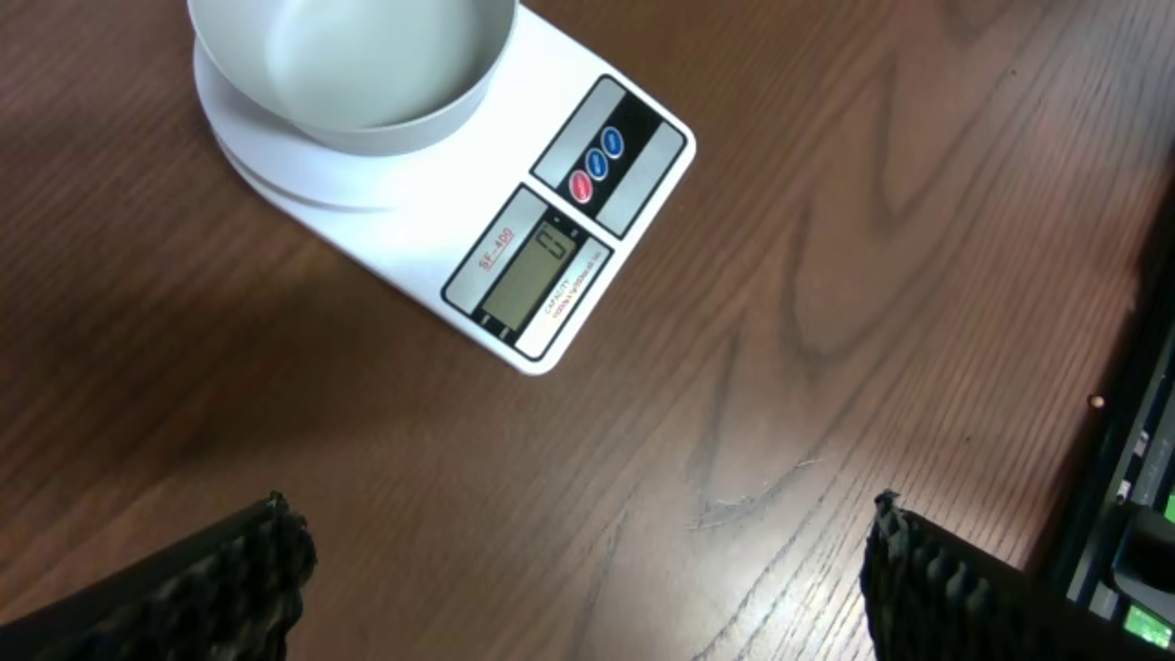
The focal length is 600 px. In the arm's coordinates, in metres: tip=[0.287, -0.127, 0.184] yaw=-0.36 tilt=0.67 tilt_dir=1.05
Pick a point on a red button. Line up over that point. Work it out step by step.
Red button: at (581, 182)
Where the gripper would land: (539, 485)
Gap right in the picture ≈ 0.015 m
Gap up in the picture ≈ 0.144 m
Picture right, in the arm's axes = (cos(yaw), sin(yaw)) = (cos(-0.36), sin(-0.36)) = (0.936, -0.352)
Picture up, in the arm's axes = (-sin(yaw), cos(yaw)) = (0.352, 0.936)
Move = gap right × picture right + gap up × picture up = 0.015 × (0.936, -0.352) + 0.144 × (0.352, 0.936) = (0.065, 0.130) m
Goal = tip + move = (0.287, -0.127) + (0.065, 0.130) = (0.352, 0.003) m
Distance to move = √(0.065² + 0.130²) = 0.145 m
Lined up already (within 0.02 m)? 0.145 ≥ 0.02, so no
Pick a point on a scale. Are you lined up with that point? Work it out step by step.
Scale: at (496, 221)
Where the gripper would land: (539, 485)
Gap right in the picture ≈ -0.024 m
Gap up in the picture ≈ 0.120 m
Picture right, in the arm's axes = (cos(yaw), sin(yaw)) = (cos(-0.36), sin(-0.36)) = (0.936, -0.352)
Picture up, in the arm's axes = (-sin(yaw), cos(yaw)) = (0.352, 0.936)
Move = gap right × picture right + gap up × picture up = -0.024 × (0.936, -0.352) + 0.120 × (0.352, 0.936) = (0.020, 0.121) m
Goal = tip + move = (0.287, -0.127) + (0.020, 0.121) = (0.307, -0.006) m
Distance to move = √(0.020² + 0.121²) = 0.123 m
Lined up (within 0.02 m)? 0.123 ≥ 0.02, so no
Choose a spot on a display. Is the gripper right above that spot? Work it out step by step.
Display: at (540, 259)
Where the gripper would land: (539, 485)
Gap right in the picture ≈ -0.003 m
Gap up in the picture ≈ 0.104 m
Picture right, in the arm's axes = (cos(yaw), sin(yaw)) = (cos(-0.36), sin(-0.36)) = (0.936, -0.352)
Picture up, in the arm's axes = (-sin(yaw), cos(yaw)) = (0.352, 0.936)
Move = gap right × picture right + gap up × picture up = -0.003 × (0.936, -0.352) + 0.104 × (0.352, 0.936) = (0.034, 0.098) m
Goal = tip + move = (0.287, -0.127) + (0.034, 0.098) = (0.321, -0.029) m
Distance to move = √(0.034² + 0.098²) = 0.104 m
Lined up (within 0.02 m)? 0.104 ≥ 0.02, so no
